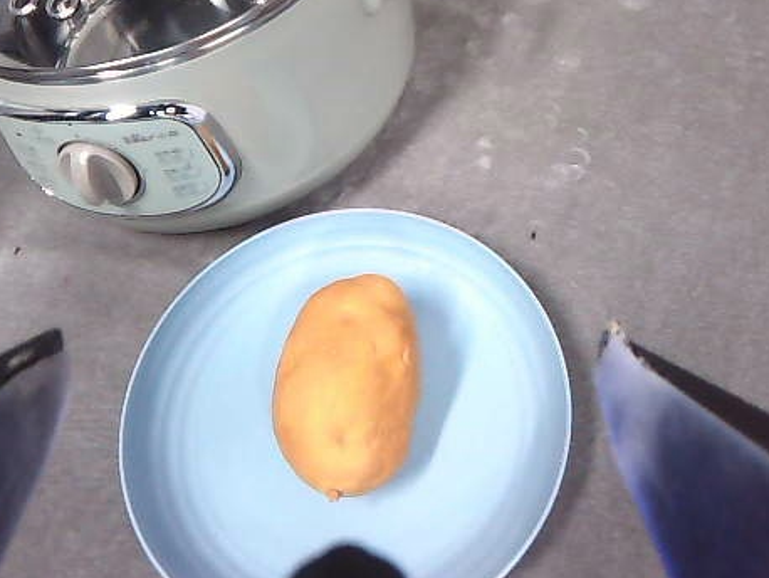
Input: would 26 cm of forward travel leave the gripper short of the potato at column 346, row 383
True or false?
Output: false
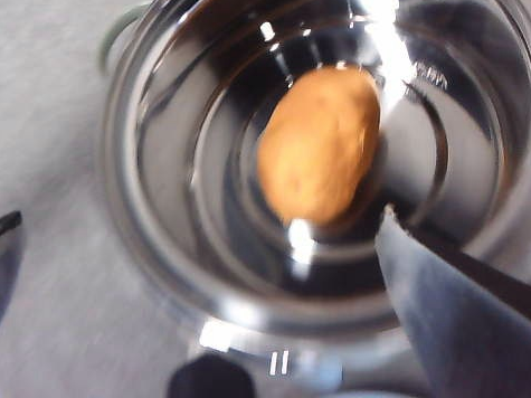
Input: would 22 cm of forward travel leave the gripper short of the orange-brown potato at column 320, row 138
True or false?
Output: false
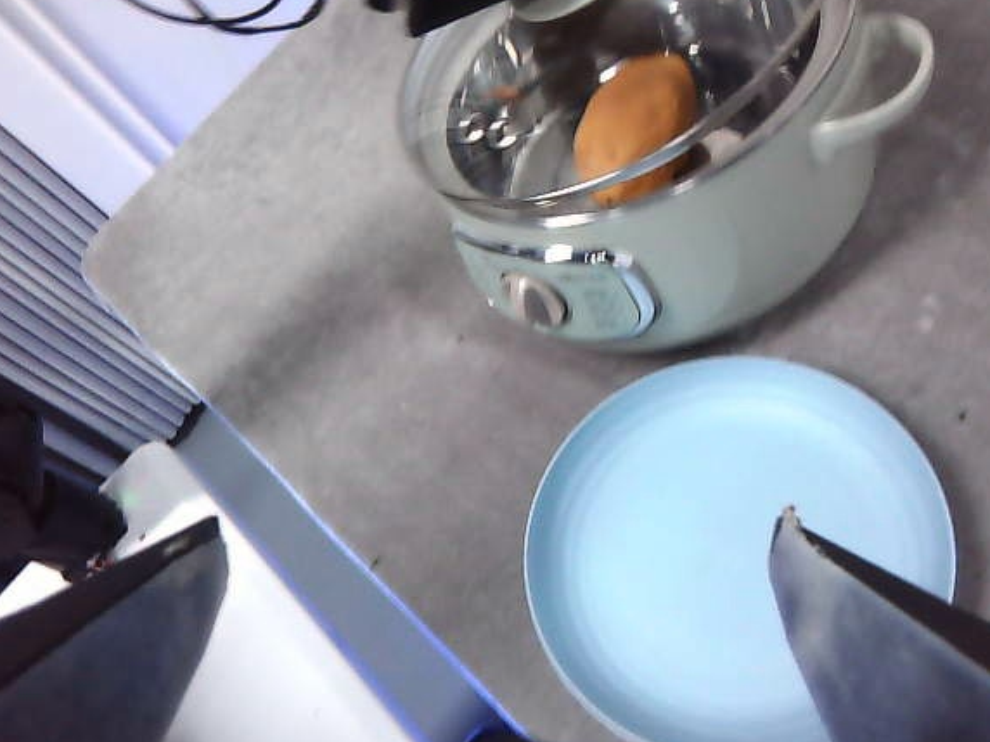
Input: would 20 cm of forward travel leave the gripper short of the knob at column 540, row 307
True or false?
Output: true
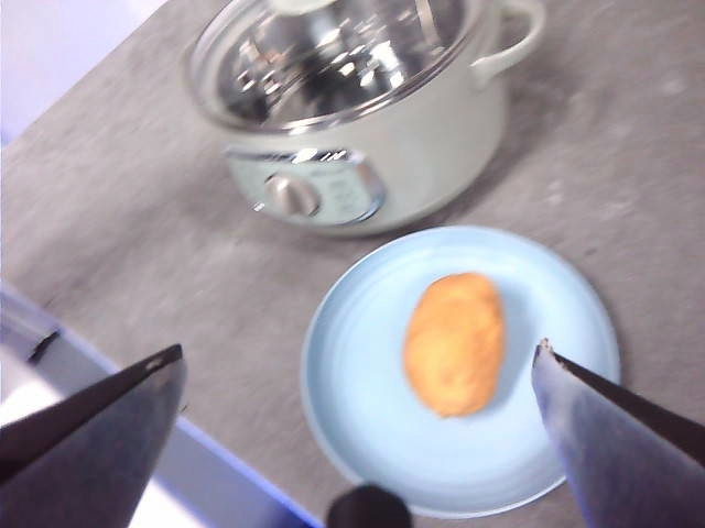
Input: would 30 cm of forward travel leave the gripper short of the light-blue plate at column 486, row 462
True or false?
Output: false
